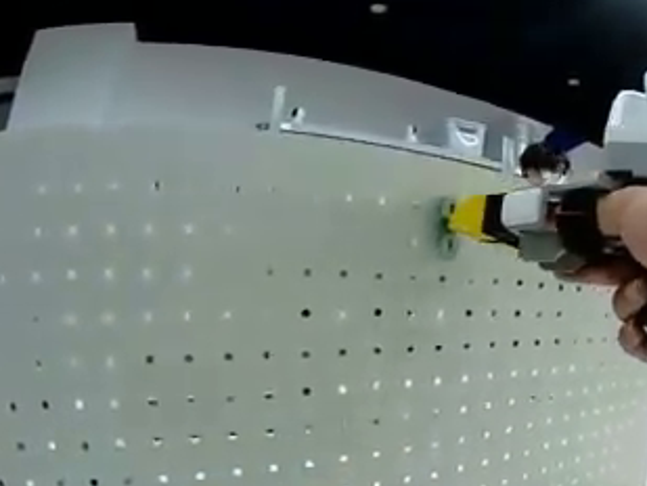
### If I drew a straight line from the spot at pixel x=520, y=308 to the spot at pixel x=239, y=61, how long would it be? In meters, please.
Around 2.882 meters, point to point.

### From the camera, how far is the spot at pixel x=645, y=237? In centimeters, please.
It's 15.6 centimeters away.

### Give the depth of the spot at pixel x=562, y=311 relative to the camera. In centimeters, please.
It's about 35.5 centimeters away.

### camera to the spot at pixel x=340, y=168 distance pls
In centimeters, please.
It's about 29.8 centimeters away.

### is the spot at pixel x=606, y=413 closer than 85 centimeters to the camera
yes

